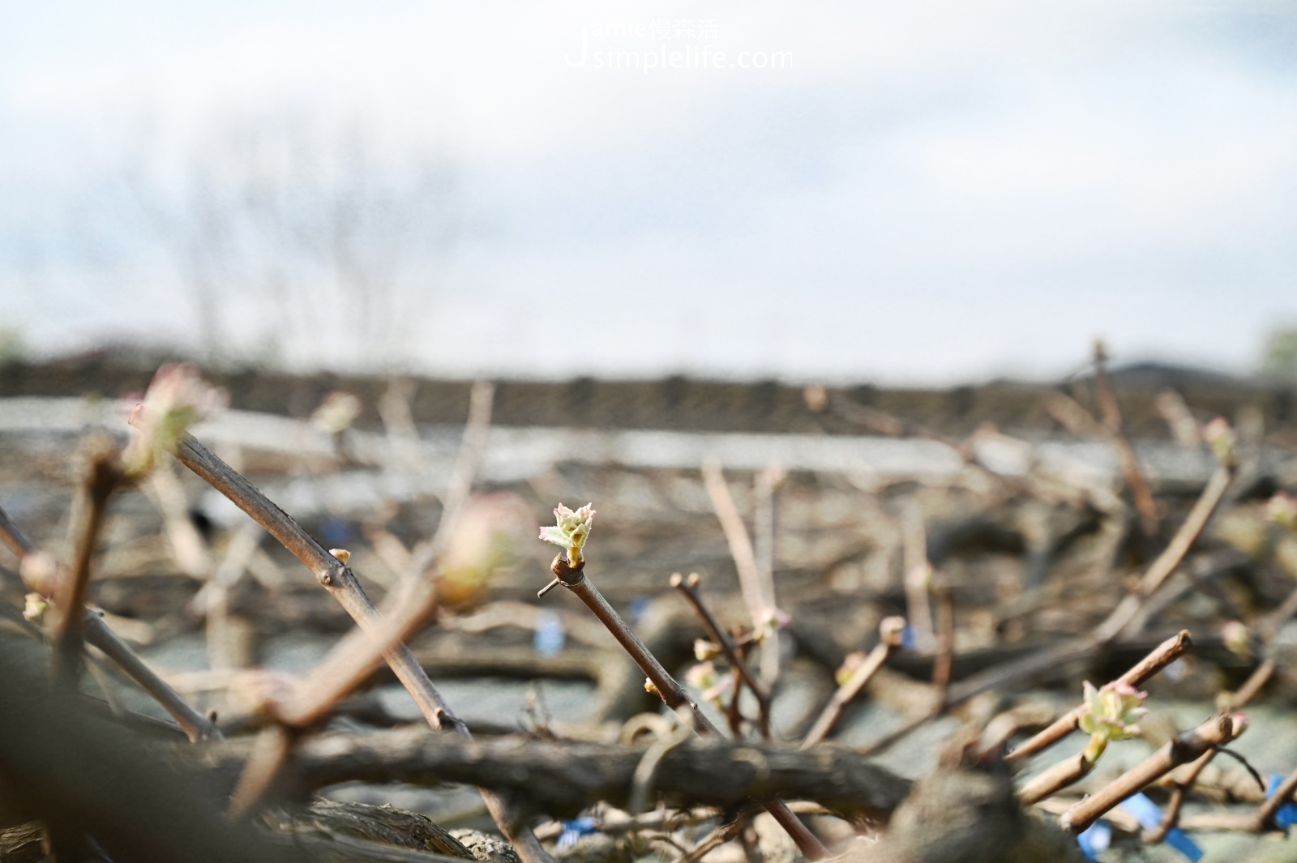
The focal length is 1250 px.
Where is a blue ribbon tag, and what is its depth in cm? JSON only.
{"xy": [1154, 819], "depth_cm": 59.1}
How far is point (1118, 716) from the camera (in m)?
0.406
